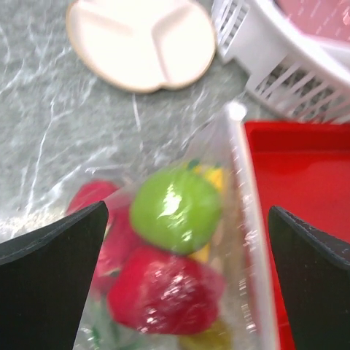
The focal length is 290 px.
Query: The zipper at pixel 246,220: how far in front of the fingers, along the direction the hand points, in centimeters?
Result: approximately 4.8 centimeters
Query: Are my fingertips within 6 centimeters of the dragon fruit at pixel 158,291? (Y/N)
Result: N
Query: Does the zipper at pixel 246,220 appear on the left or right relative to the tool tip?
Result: right
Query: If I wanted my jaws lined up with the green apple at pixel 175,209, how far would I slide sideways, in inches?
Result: left 0.5 inches
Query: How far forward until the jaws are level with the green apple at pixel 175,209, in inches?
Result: approximately 1.9 inches
